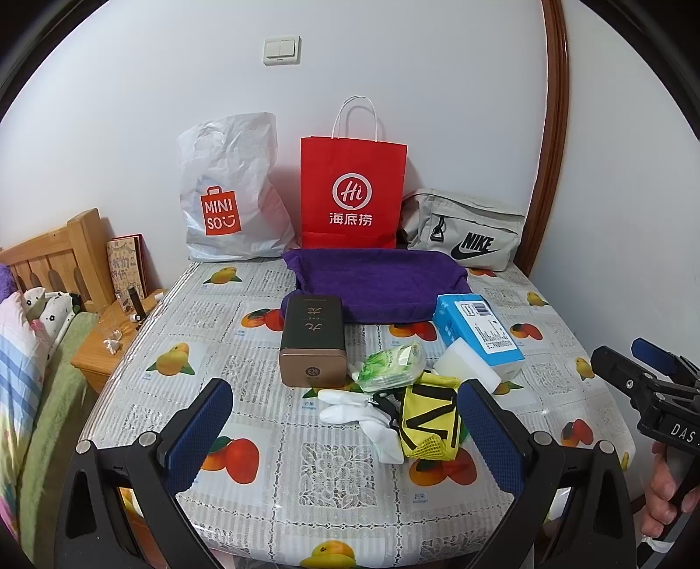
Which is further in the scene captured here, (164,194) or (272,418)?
(164,194)

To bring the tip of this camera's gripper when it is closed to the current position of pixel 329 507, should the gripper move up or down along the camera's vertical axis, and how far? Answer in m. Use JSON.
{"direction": "down", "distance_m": 0.166}

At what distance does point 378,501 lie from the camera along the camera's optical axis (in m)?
0.22

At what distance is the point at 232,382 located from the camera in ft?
1.06

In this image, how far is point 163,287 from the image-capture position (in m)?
0.79

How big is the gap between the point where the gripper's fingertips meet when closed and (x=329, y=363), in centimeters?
18.6

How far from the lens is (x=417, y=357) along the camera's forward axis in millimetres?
287

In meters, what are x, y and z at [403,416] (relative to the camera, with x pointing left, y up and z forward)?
(-0.063, -0.122, 0.271)

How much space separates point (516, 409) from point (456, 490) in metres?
0.16

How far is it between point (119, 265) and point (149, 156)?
374 millimetres

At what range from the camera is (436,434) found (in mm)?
248

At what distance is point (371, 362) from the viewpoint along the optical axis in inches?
12.75

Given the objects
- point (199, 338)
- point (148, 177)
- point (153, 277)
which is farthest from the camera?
point (153, 277)

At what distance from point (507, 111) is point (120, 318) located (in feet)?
4.34

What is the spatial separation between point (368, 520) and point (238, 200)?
54.2 cm

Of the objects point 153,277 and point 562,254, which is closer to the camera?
point 562,254

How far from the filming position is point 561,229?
0.60 meters

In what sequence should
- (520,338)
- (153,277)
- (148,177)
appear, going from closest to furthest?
(520,338)
(148,177)
(153,277)

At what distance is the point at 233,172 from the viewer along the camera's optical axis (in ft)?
1.44

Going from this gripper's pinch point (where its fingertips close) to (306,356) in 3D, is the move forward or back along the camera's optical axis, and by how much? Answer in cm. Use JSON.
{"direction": "forward", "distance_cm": 17.2}

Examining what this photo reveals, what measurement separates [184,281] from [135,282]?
1.300 feet

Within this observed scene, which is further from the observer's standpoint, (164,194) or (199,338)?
(164,194)

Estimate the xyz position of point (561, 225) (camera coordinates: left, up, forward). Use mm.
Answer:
(-661, 240, 600)

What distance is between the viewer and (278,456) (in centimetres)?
25.1

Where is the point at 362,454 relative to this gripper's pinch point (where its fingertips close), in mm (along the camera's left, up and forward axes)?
(-18, -132, 134)

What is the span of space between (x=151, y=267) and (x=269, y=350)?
687 mm

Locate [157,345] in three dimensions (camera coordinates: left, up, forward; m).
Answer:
(0.303, -0.067, 0.353)
